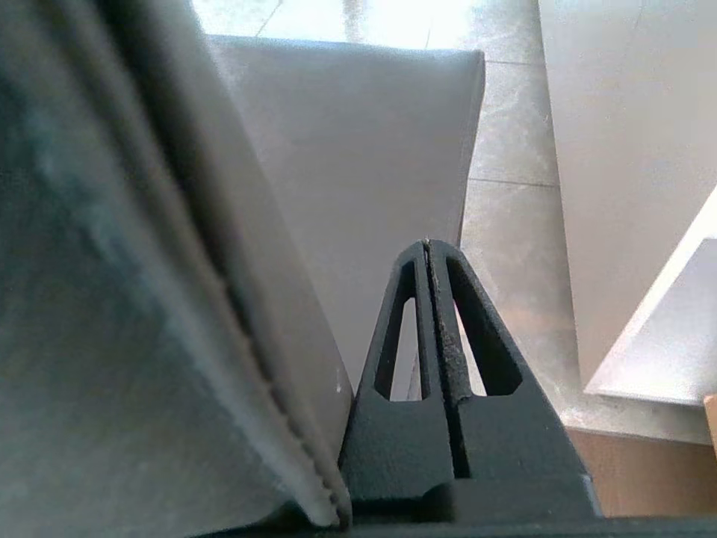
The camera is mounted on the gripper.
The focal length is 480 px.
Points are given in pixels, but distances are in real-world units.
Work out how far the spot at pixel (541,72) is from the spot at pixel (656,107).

Somewhere around 899 mm.

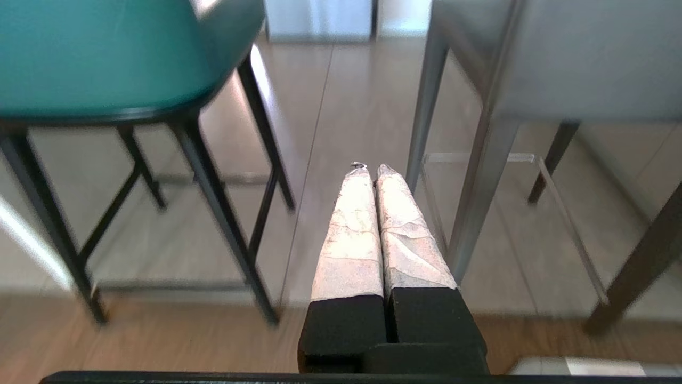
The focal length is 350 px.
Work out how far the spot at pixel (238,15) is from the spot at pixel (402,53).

Somewhere around 1585 mm.

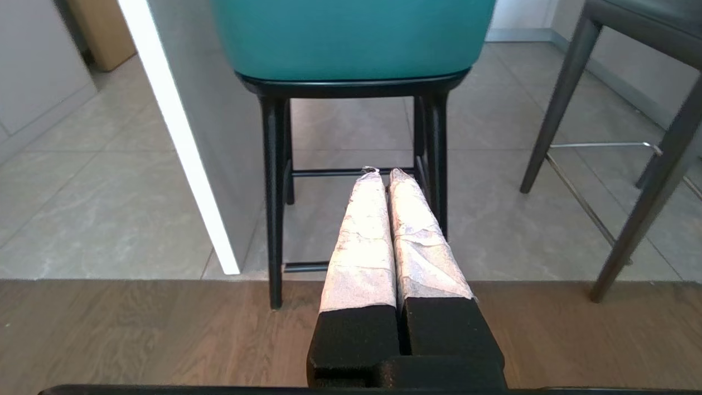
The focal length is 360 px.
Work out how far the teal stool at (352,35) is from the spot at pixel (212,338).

Somewhere around 702 mm.

